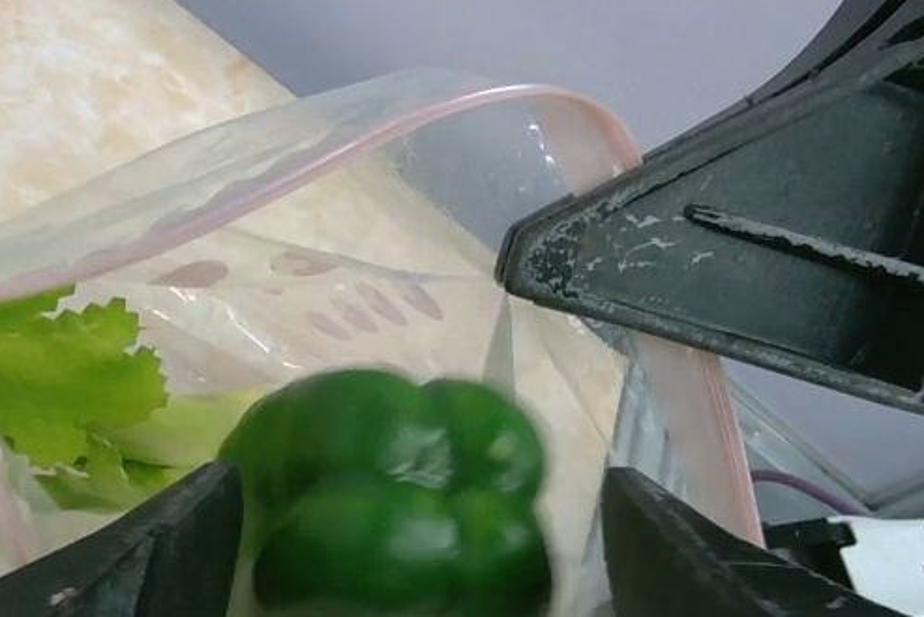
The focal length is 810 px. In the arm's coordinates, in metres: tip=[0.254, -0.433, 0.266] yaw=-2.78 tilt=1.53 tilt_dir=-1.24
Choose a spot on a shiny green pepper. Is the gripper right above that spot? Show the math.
Shiny green pepper: at (392, 574)
Where the gripper would land: (414, 488)
Offset right in the picture ≈ -0.010 m
Offset up in the picture ≈ -0.023 m
Picture right, in the arm's axes = (cos(yaw), sin(yaw)) = (cos(-2.78), sin(-2.78)) = (-0.935, -0.354)
Picture up, in the arm's axes = (-sin(yaw), cos(yaw)) = (0.354, -0.935)
Move = offset right × picture right + offset up × picture up = -0.010 × (-0.935, -0.354) + (-0.023) × (0.354, -0.935) = (0.001, 0.025) m
Goal = tip + move = (0.254, -0.433) + (0.001, 0.025) = (0.255, -0.408) m
Length of the move = √(0.001² + 0.025²) = 0.025 m
Lined up (within 0.02 m)? 0.025 ≥ 0.02, so no
